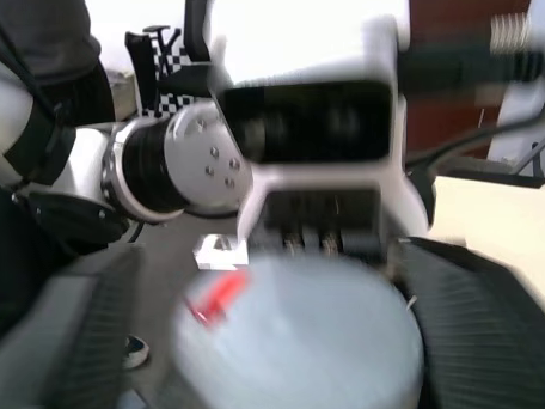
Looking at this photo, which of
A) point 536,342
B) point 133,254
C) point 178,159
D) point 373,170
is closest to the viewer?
point 536,342

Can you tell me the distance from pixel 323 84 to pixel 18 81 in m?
0.233

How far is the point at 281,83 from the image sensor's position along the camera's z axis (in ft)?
0.352

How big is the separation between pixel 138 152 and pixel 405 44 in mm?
196

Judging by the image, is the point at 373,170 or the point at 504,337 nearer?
the point at 504,337

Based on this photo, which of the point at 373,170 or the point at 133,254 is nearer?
the point at 133,254

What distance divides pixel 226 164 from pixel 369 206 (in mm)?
144

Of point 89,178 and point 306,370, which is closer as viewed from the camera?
point 306,370

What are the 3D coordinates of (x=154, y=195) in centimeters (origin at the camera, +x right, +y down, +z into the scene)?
(-7.2, -0.6, 28.6)

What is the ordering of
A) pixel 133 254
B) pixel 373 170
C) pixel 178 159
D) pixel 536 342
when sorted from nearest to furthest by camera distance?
pixel 536 342
pixel 133 254
pixel 373 170
pixel 178 159

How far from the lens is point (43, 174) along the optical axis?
0.287 metres

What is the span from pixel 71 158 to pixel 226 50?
218mm

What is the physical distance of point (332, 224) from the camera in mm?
144

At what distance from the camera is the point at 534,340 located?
0.068 meters

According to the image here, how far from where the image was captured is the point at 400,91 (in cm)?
12.7

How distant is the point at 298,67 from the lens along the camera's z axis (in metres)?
0.106

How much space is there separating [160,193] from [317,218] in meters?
0.160

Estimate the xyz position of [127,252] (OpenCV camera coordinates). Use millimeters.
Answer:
(-29, 10, 93)

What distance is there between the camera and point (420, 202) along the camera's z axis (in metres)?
0.168

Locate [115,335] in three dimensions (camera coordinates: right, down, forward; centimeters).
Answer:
(-2.7, 2.2, 7.9)

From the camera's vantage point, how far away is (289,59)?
10.6 cm

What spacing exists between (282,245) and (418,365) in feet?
0.208

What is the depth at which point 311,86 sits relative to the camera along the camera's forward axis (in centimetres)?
10.8
